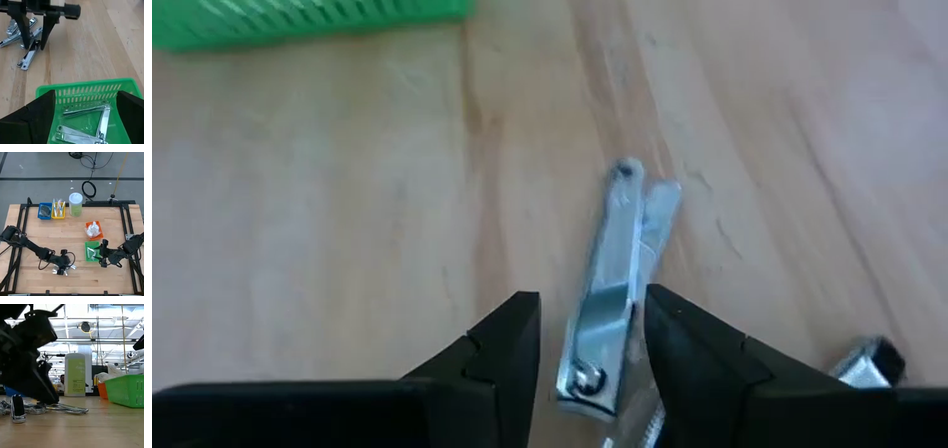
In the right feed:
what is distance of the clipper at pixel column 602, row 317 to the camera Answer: 4.5 inches.
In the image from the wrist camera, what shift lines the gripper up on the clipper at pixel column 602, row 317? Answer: 0.2 inches to the right / 0.3 inches down.
